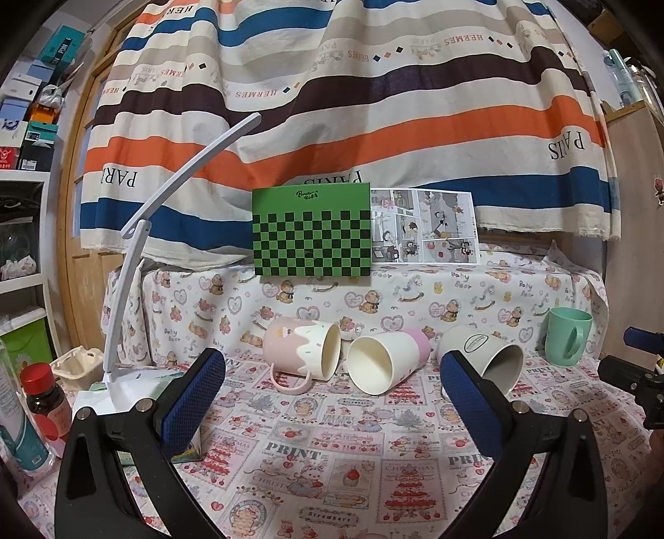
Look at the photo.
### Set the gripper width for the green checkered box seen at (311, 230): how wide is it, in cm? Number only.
17.3

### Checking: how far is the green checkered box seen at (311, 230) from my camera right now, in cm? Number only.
35.4

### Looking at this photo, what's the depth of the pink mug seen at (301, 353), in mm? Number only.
314

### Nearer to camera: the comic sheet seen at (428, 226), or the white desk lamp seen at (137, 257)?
white desk lamp

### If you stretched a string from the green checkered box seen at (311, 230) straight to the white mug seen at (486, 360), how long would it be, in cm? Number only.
28.1

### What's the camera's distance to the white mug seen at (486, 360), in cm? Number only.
23.7

